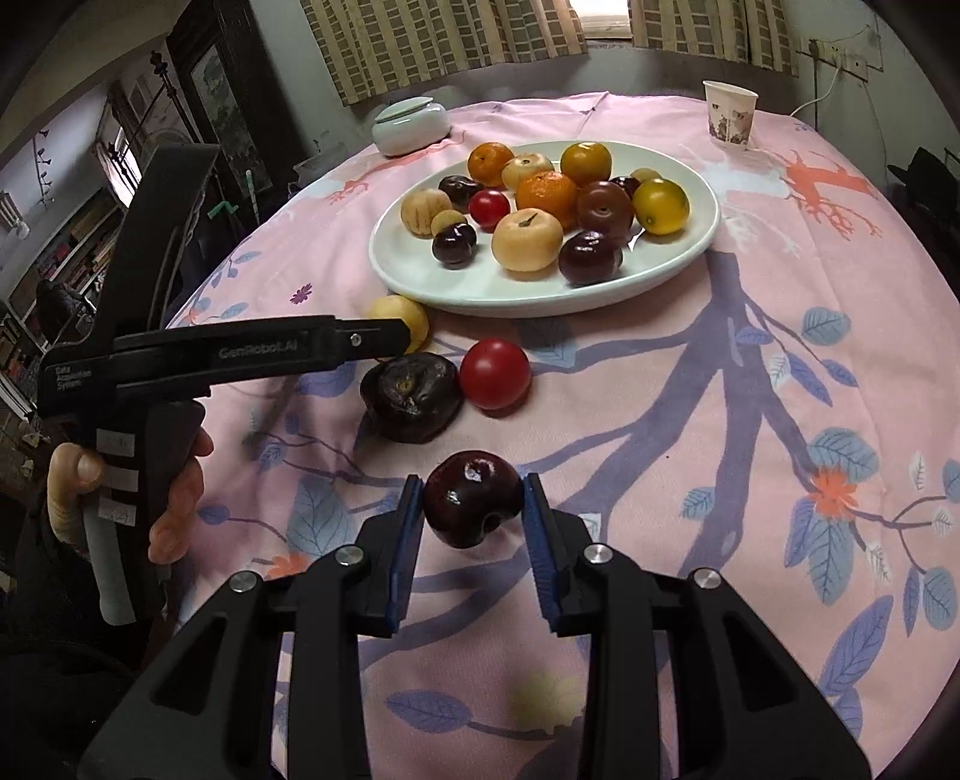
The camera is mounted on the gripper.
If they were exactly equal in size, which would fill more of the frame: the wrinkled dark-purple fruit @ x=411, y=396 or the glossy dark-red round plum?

the glossy dark-red round plum

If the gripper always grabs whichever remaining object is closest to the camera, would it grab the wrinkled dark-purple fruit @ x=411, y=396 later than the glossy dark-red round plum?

yes

